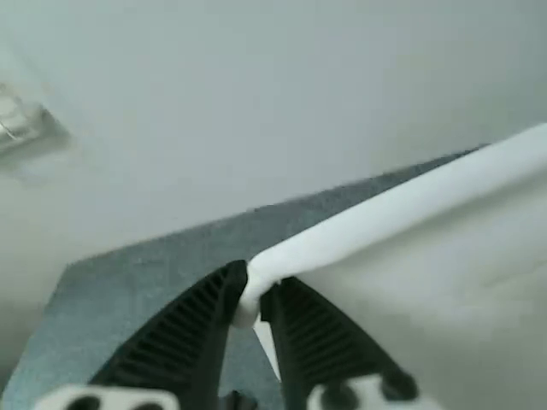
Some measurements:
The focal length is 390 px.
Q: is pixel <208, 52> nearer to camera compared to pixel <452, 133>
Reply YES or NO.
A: YES
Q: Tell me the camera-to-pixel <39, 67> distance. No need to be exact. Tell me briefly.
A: Measured from the camera, pixel <39, 67> is 460 millimeters away.
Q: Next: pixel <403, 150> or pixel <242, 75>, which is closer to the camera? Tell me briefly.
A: Of pixel <242, 75> and pixel <403, 150>, the one nearer the lens is pixel <242, 75>.
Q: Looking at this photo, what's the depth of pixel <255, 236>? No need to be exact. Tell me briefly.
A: From where the picture was taken, pixel <255, 236> is about 577 millimeters away.
